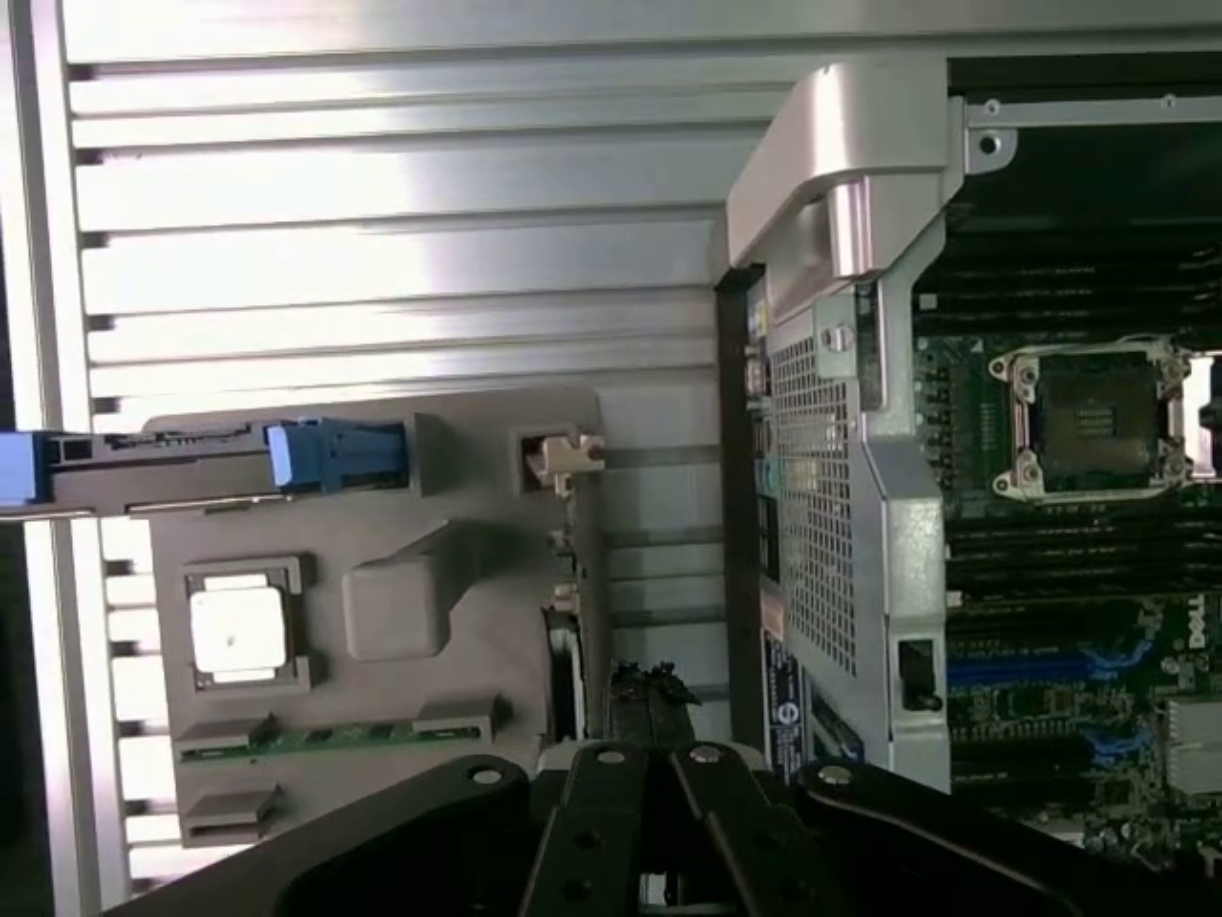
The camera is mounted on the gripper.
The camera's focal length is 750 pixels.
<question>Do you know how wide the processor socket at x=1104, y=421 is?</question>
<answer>about 87 mm</answer>
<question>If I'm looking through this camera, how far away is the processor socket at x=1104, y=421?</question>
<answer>about 355 mm</answer>
